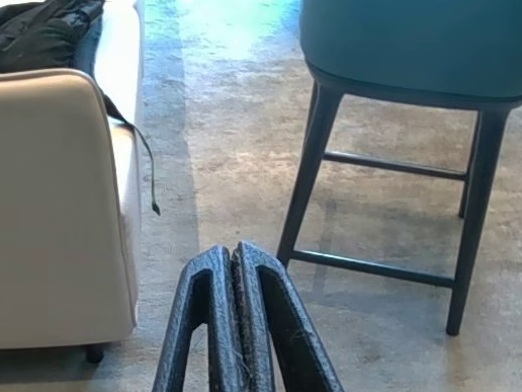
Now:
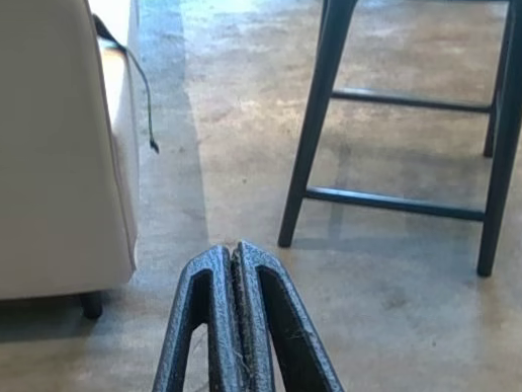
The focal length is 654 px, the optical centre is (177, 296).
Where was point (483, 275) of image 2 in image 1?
[451, 333]
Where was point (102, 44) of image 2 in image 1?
[113, 127]
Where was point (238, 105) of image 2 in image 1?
[233, 156]
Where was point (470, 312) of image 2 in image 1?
[438, 369]
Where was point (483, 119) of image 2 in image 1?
[458, 183]
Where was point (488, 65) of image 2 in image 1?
[466, 130]
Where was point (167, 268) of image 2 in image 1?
[163, 316]
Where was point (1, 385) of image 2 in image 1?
out of view
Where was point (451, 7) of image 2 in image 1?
hidden
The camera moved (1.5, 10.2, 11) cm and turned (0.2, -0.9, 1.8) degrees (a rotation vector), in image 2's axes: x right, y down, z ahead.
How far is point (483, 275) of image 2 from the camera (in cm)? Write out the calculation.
Match in image 1: (451, 333)
Lens distortion: small
Without the rotation = (451, 333) rotated by (-0.2, 0.9, -1.8) degrees = (464, 327)
Disparity in y = 327 − 275 = 52 px
Pixels from centre = 327 − 296 = 31 px
Depth = (focal length × move down − pixels from centre × move ahead) / disparity = (654 × 10.2 − 31 × 11) / 52 = (6670.8 − 341) / 52 = 6329.8 / 52 = 121.7 cm
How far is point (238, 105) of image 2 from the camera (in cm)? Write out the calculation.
Match in image 1: (233, 156)
Lens distortion: small
Without the rotation = (233, 156) rotated by (-0.2, 0.9, -1.8) degrees = (239, 156)
Disparity in y = 156 − 105 = 51 px
Pixels from centre = 156 − 296 = -140 px
Depth = (focal length × move down − pixels from centre × move ahead) / disparity = (654 × 10.2 − (-140) × 11) / 51 = (6670.8 − (-1540)) / 51 = 8210.8 / 51 = 161.0 cm
